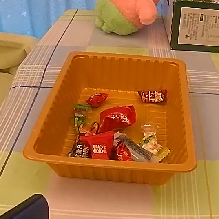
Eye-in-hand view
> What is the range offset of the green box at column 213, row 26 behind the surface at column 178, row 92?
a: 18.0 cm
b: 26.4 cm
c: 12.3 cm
a
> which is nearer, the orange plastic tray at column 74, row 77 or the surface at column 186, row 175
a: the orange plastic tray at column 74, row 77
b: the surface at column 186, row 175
b
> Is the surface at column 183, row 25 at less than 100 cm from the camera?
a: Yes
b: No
a
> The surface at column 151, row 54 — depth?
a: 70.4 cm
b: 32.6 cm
a
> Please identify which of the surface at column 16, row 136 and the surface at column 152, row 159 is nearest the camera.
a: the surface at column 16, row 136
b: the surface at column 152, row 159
b
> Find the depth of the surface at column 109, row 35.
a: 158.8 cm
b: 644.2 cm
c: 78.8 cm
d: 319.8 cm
c
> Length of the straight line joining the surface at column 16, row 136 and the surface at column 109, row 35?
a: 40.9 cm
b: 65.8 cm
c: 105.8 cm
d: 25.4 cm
a
